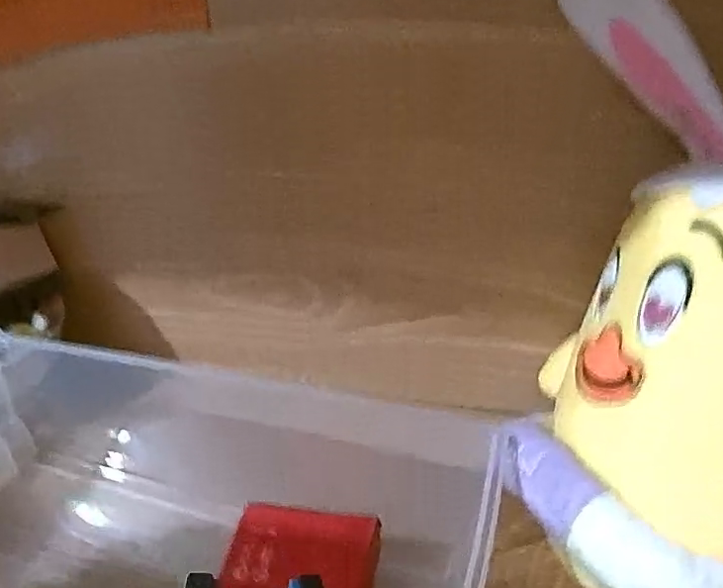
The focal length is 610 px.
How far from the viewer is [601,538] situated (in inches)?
6.60

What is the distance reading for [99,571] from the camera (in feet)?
0.751

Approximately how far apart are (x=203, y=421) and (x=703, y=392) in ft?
0.646

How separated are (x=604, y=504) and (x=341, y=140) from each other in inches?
8.25

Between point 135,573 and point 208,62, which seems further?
point 208,62

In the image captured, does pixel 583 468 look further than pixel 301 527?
No

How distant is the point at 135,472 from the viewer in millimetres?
282

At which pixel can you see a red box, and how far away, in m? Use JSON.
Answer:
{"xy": [308, 555], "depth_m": 0.213}

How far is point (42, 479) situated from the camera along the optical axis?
27.8cm

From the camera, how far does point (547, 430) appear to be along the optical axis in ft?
0.727

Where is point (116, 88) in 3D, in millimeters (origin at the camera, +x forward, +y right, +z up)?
(307, -127, 120)

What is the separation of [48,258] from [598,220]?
0.318 metres

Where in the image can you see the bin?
(466, 580)

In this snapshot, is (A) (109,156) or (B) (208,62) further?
(A) (109,156)

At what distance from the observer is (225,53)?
29.4 cm

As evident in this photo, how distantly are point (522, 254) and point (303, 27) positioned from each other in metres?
0.156

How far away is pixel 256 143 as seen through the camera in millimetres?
312

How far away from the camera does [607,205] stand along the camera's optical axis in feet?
0.958

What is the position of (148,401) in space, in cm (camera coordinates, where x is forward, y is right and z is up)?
(25.4, -9.3, -4.6)
